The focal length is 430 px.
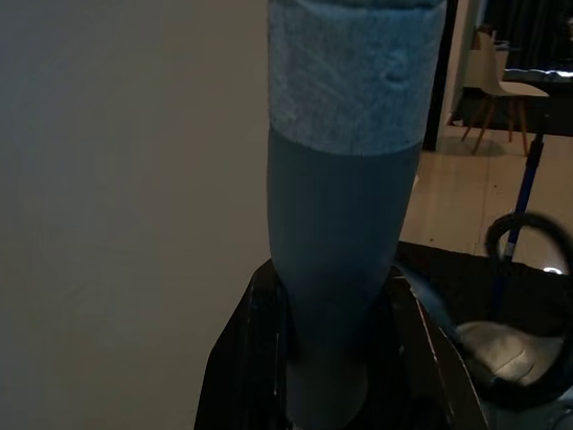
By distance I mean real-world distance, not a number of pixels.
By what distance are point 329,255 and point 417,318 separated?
0.020 meters

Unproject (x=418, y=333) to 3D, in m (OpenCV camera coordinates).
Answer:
(0.023, 0.020, 0.071)

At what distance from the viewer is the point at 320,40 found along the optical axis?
56 mm

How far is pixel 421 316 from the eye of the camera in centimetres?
7.5

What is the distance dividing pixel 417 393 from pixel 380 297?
0.82 inches

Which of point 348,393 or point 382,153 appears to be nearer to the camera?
point 382,153

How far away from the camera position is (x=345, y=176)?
0.061 meters

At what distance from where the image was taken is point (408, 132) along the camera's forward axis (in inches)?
2.40

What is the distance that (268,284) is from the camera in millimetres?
79

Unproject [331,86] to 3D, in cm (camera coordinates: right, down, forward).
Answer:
(0.6, -1.7, 5.7)

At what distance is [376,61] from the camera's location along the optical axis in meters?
0.056

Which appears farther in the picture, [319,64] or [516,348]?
[516,348]

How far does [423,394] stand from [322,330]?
23mm

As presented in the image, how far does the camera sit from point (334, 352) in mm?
84

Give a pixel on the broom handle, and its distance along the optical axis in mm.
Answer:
(342, 236), 67 mm

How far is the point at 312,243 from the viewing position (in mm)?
69
